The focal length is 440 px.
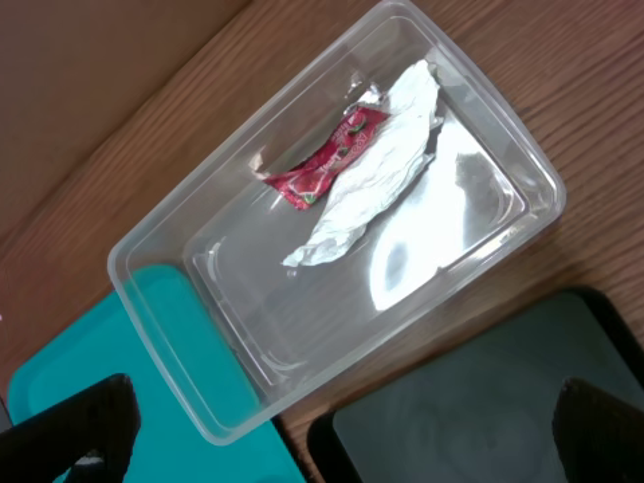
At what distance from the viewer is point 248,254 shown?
44.1cm

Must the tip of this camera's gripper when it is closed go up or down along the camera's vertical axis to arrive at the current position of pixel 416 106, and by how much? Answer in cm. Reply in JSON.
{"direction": "up", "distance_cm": 14.3}

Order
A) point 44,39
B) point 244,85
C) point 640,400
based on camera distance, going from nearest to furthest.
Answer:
point 640,400
point 44,39
point 244,85

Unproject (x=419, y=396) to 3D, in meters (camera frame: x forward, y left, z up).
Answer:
(0.381, -0.087, -0.137)

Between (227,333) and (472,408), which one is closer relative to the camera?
(472,408)

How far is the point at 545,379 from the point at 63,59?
19.70 inches

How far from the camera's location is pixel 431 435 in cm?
37.8

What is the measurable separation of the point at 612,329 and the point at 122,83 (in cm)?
50.9

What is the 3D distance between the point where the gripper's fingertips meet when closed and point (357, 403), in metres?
0.328

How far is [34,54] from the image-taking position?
1.241ft

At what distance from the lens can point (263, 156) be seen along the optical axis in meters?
0.389

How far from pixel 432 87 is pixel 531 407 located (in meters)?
0.273

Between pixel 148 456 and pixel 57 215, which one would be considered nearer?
pixel 148 456

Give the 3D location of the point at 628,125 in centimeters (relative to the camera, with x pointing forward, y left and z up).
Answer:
(33.2, -24.4, 9.2)

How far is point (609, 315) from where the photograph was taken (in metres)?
0.332

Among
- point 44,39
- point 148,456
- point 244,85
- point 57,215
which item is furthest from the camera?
point 57,215

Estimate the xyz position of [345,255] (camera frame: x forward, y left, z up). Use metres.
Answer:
(0.406, -0.023, -0.013)

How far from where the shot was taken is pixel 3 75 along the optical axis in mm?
381

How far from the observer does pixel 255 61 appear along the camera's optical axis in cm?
44.7

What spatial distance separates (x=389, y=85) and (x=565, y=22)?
152mm

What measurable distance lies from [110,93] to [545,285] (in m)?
0.460

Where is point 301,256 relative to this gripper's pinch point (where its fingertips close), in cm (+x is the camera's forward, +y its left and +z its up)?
(29.9, 2.3, 2.1)

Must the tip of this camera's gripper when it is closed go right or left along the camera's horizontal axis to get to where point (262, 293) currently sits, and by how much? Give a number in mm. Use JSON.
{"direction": "left", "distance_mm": 63}

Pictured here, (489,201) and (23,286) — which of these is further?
(23,286)

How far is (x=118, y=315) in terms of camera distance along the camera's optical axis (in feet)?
1.646

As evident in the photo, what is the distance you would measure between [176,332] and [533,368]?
1.113 ft

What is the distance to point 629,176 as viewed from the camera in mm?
331
